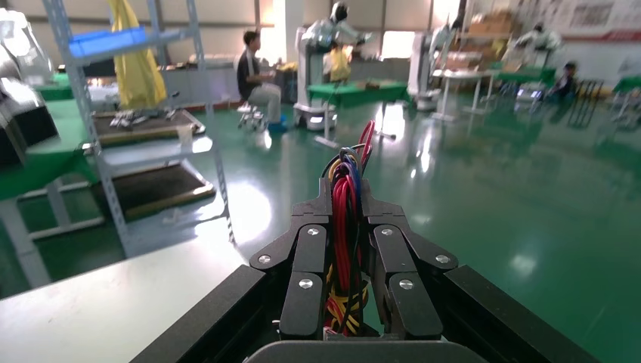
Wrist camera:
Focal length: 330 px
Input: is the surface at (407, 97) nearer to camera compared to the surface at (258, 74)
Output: Yep.
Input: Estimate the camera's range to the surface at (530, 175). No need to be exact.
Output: ~3.2m.
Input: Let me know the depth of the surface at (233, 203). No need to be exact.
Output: ~2.8m.
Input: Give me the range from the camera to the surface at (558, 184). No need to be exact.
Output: ~3.0m.
